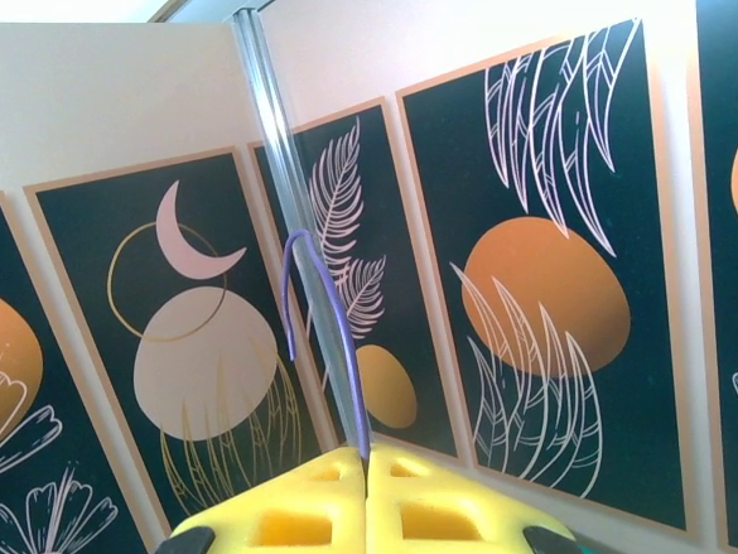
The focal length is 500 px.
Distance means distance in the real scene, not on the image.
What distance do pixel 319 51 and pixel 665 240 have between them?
1.834ft

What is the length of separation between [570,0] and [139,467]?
0.829 m

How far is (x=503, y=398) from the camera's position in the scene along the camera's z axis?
76.2 cm

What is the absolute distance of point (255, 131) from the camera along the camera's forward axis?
0.879 meters

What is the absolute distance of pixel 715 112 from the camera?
0.474 meters

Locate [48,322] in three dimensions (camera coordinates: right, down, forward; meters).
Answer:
(-0.431, 0.061, 0.651)

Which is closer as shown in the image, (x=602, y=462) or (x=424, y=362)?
(x=602, y=462)

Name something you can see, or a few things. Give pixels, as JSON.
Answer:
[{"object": "blue cable", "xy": [351, 350]}]

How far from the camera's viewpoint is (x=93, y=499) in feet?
2.261

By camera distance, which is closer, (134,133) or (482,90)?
(482,90)

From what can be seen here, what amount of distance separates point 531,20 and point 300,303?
1.970 feet

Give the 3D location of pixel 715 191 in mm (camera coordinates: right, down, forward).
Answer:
(339, -84, 494)

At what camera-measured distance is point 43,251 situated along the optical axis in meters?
0.647

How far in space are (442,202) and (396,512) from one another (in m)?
0.673

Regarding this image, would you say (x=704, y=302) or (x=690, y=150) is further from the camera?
(x=704, y=302)

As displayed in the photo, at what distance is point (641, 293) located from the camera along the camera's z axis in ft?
1.884

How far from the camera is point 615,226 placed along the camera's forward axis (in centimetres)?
56.9

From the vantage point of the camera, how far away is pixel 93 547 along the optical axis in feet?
2.257
